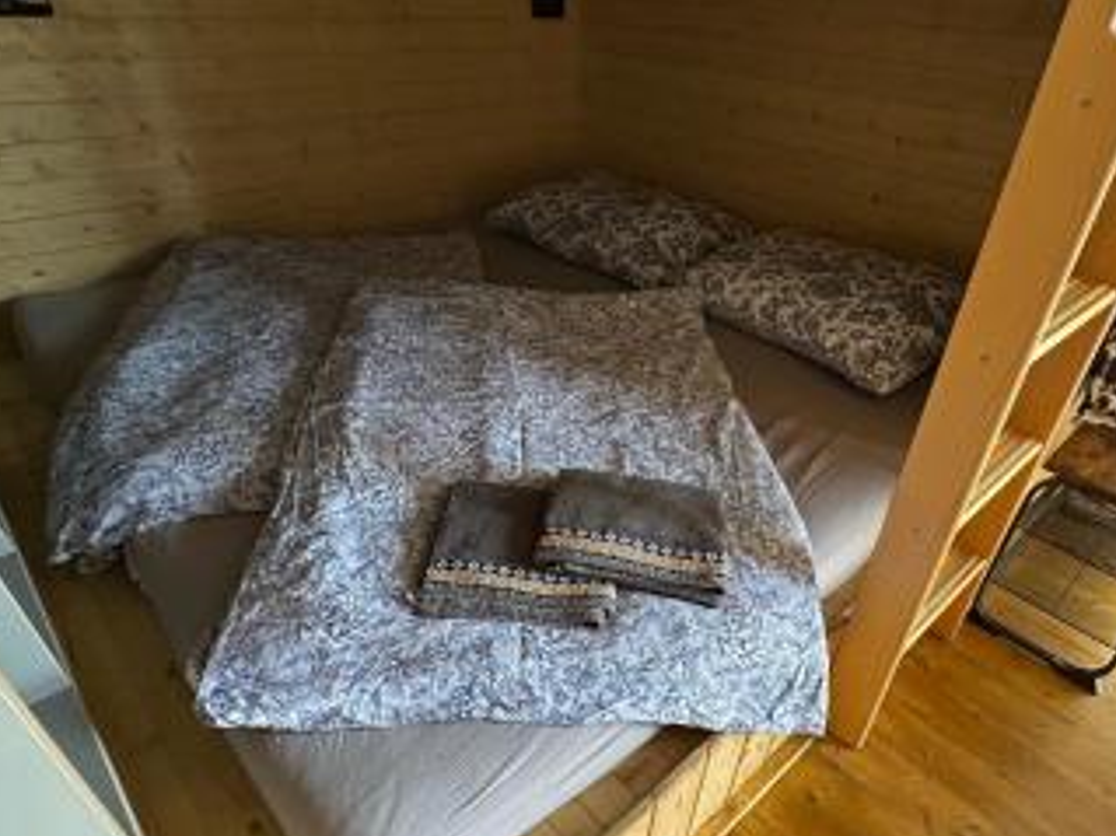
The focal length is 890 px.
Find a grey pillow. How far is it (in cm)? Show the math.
Location: (834, 306)
Edges: (694, 271), (946, 334)
Span in pixels = √((946 - 694)² + (334 - 271)²) = 260 px
Real span ≈ 73.9 cm
Depth = focal length × real span / span in pixels = 890 × 73.9 / 260 = 253.0 cm
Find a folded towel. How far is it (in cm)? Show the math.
Location: (502, 564)
Edges: (439, 529), (606, 620)
Span in pixels = √((606 - 439)² + (620 - 529)²) = 190 px
Real span ≈ 34.8 cm
Depth = focal length × real span / span in pixels = 890 × 34.8 / 190 = 163.0 cm
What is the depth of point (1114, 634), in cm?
265.1
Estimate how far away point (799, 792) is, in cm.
219.1
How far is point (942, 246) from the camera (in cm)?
275.6
